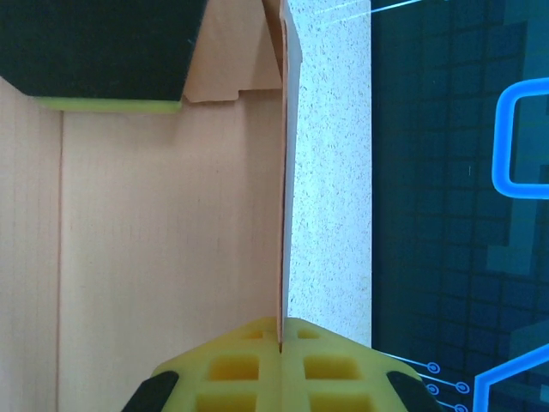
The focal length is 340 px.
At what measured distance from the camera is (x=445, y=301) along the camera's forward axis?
0.464m

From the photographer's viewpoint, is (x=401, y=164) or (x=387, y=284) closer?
(x=401, y=164)

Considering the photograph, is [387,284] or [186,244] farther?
[387,284]

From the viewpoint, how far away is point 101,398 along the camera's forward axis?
154 mm

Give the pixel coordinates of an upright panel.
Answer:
(283,172)

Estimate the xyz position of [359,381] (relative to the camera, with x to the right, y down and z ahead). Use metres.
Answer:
(0.015, 0.031, 0.060)

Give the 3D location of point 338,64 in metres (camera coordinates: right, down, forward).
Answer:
(0.066, -0.153, 0.354)

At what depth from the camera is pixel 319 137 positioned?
12.94 inches

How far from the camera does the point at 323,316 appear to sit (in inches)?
14.40

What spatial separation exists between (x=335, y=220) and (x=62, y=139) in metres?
0.283

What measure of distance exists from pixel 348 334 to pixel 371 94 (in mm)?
319

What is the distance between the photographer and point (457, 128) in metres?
0.416

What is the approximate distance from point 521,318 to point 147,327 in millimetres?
463

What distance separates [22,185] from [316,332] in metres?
0.129

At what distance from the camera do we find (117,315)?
15.1 cm

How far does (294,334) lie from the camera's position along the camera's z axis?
0.262 ft

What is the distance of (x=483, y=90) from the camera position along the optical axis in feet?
1.294

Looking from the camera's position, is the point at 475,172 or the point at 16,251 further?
the point at 475,172
